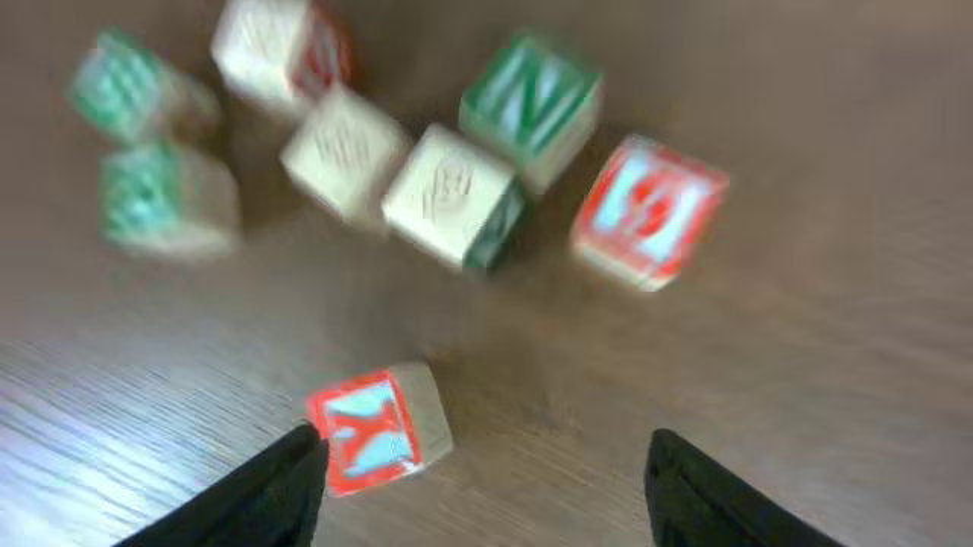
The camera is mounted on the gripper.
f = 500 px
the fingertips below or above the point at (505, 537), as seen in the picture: above
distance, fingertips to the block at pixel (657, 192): 8.9 cm
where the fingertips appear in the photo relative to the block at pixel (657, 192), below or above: below
